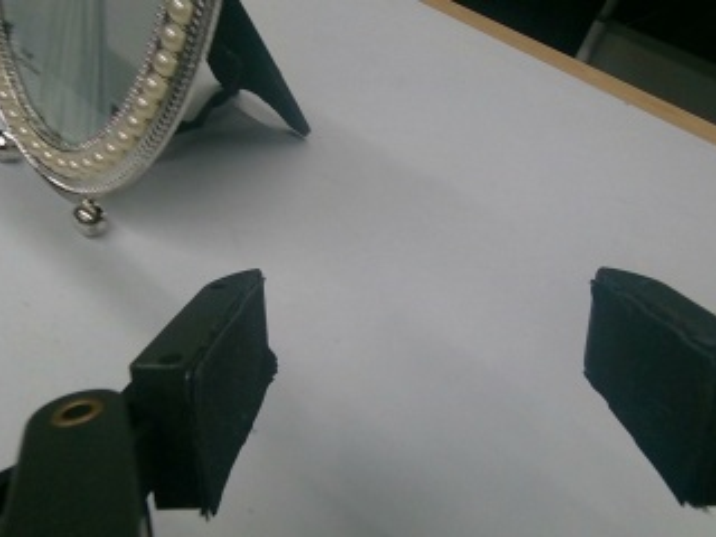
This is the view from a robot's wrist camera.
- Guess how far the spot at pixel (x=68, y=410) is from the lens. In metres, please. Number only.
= 0.064
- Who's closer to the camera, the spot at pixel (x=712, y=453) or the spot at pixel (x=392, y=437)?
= spot at pixel (x=712, y=453)
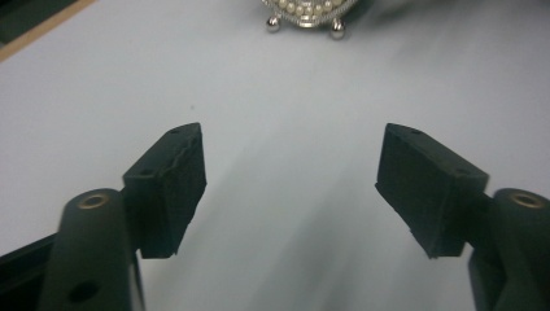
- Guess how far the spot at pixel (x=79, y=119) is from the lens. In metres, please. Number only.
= 0.220
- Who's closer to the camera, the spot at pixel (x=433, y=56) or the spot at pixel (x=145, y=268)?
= spot at pixel (x=145, y=268)
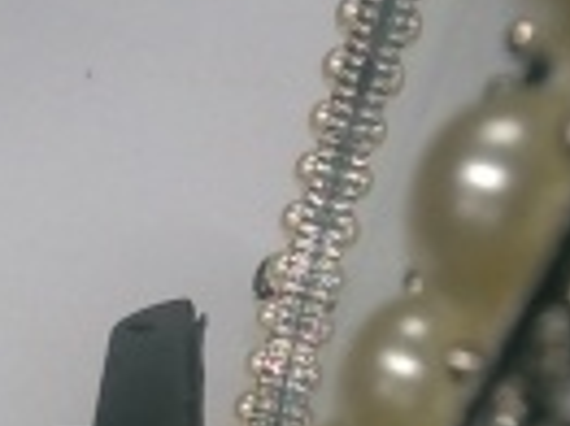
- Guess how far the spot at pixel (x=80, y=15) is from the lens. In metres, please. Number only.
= 0.262
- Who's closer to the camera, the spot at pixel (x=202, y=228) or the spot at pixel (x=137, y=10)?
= spot at pixel (x=202, y=228)
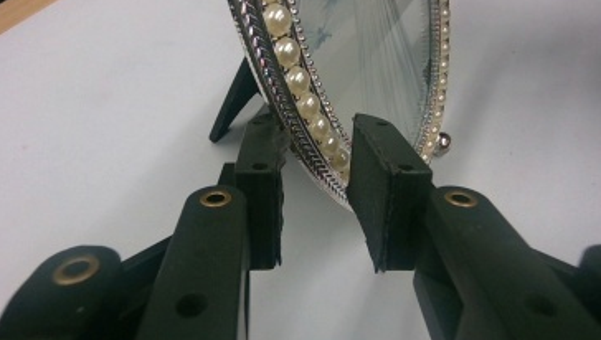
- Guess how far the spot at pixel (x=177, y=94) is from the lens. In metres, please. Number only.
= 0.232
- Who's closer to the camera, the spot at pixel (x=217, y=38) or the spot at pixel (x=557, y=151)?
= spot at pixel (x=557, y=151)
